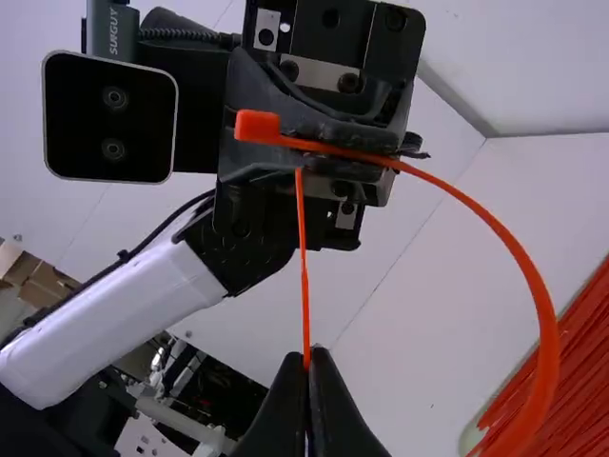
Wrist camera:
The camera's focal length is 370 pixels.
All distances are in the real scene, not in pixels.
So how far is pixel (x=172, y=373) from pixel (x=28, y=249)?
Approximately 122.0 cm.
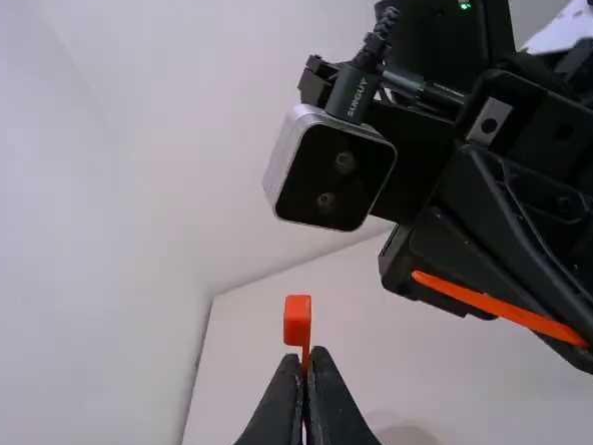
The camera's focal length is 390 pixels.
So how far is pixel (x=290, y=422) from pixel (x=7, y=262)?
Approximately 55.4 cm.
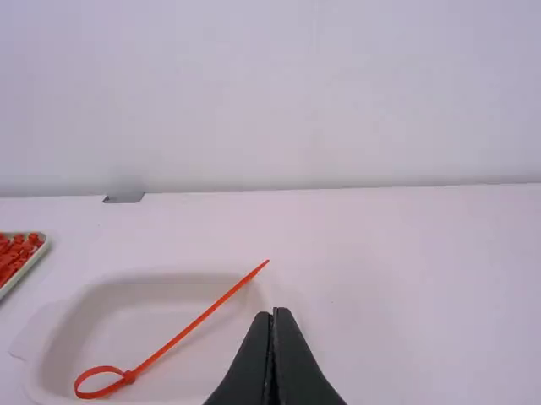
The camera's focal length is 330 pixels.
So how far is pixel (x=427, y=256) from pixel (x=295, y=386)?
Approximately 41.2 cm.
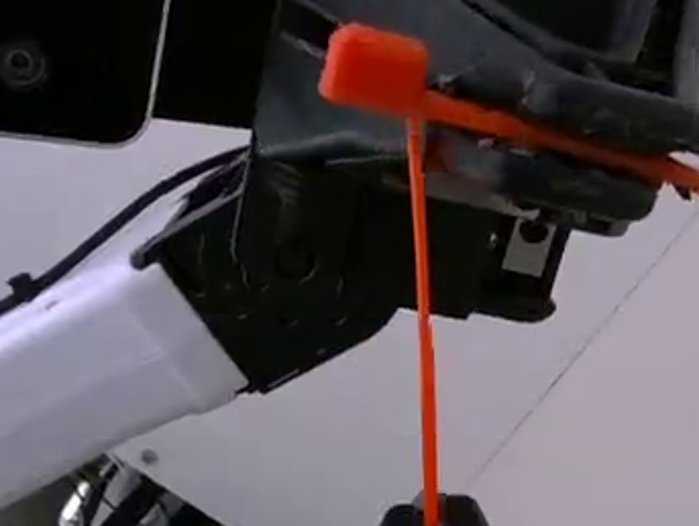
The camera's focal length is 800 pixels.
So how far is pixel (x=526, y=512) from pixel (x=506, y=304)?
Approximately 63.9 cm.
